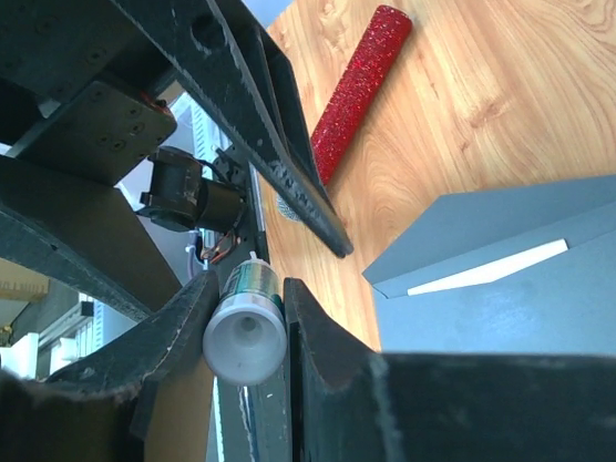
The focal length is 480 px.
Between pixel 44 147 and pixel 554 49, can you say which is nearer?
pixel 44 147

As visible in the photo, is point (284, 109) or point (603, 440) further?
point (284, 109)

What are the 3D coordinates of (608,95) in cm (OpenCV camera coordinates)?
(20.9, -9.4, 34.5)

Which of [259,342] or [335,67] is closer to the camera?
[259,342]

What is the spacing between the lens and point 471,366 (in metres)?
0.04

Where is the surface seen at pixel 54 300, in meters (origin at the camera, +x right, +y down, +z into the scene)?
(-1.940, 0.535, 3.486)

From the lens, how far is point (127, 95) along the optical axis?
0.494 ft

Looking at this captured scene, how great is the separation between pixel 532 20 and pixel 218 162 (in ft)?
1.37

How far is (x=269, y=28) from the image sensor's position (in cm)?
67.4

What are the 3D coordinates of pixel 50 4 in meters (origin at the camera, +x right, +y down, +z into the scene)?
(-0.062, -0.055, 0.109)

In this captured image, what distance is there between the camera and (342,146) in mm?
493

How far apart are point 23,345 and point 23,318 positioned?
3.49 meters

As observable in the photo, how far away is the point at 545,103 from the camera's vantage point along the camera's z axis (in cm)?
37.5

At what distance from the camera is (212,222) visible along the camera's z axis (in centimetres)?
58.4

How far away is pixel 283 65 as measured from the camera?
173mm

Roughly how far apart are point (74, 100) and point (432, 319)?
0.34 m

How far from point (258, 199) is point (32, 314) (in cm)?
398.2

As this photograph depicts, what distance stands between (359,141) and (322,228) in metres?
0.37

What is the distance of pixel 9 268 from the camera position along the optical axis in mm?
3631

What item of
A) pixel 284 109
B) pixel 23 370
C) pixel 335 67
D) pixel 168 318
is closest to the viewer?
pixel 168 318

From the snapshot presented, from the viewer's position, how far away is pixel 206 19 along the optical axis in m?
0.11

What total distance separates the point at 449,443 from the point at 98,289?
0.14 m

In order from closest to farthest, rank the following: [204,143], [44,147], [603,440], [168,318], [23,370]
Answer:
[603,440], [168,318], [44,147], [204,143], [23,370]
